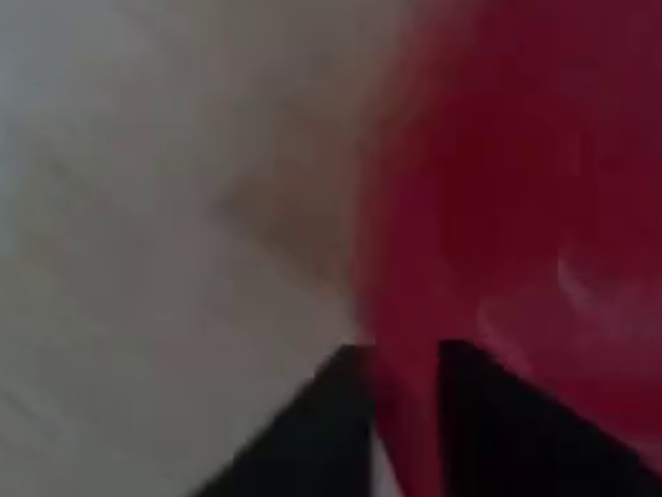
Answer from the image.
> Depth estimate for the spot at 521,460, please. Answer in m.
0.071 metres
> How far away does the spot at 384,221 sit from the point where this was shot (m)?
0.127 metres
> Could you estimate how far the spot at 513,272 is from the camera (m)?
0.125 metres
